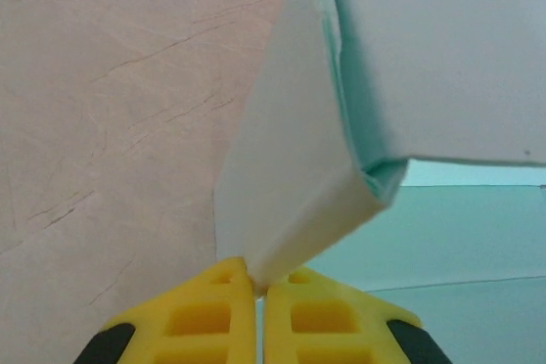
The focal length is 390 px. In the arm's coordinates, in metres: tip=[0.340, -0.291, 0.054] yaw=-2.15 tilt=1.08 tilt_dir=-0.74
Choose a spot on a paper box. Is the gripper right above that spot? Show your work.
Paper box: at (412, 51)
Spot straight below the gripper: (258, 281)
Offset right in the image ≈ 0.003 m
Offset up in the image ≈ 0.017 m
Image right, in the arm's axes = (cos(yaw), sin(yaw)) = (cos(-2.15), sin(-2.15)) = (-0.547, -0.837)
Image up, in the arm's axes = (-sin(yaw), cos(yaw)) = (0.837, -0.547)
Move = offset right · image right + offset up · image up = 0.003 · (-0.547, -0.837) + 0.017 · (0.837, -0.547) = (0.013, -0.012) m
New position = tip + move = (0.340, -0.291) + (0.013, -0.012) = (0.353, -0.303) m
Distance to move = √(0.013² + (-0.012)²) = 0.018 m
Lined up (within 0.02 m)? 0.018 < 0.02, so yes
